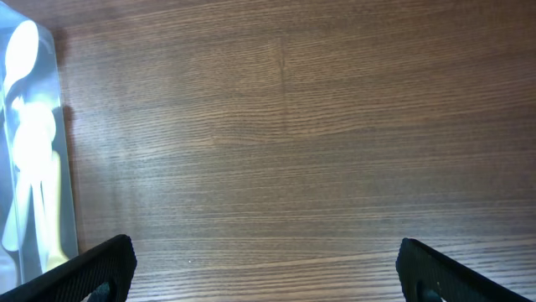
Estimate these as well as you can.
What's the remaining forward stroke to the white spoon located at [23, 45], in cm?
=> Looks like 21.9 cm.
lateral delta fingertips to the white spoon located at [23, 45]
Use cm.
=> It comes to 24.7 cm left.
